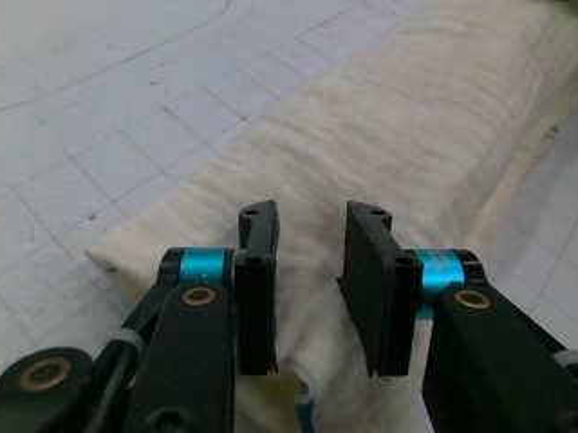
which is nearer, point (6, 112) or point (336, 49)
Answer: point (6, 112)
From where this photo was taken, how far away is point (241, 331)? Answer in cm. Leave out the unit.
Answer: 7.6
More than 20 cm between the camera and the cream towel at (396, 154)? Return a boolean.
Answer: false
Taking 10 cm as the threshold, is point (405, 365) beyond it from the camera? Return a boolean.
Answer: false
what depth is point (13, 78) at
Answer in cm. Leave out the unit.
Answer: 14.7
Is point (387, 89) in excess of 10 cm from the lens? Return a boolean.
Answer: true
For this image, determine the depth of point (188, 397). Answer in cm. Leave out the unit.
Answer: 4.9
How far off is the cream towel at (396, 154) from point (13, 78)? Answer in cm. Leave out the unit.
Answer: 14.7
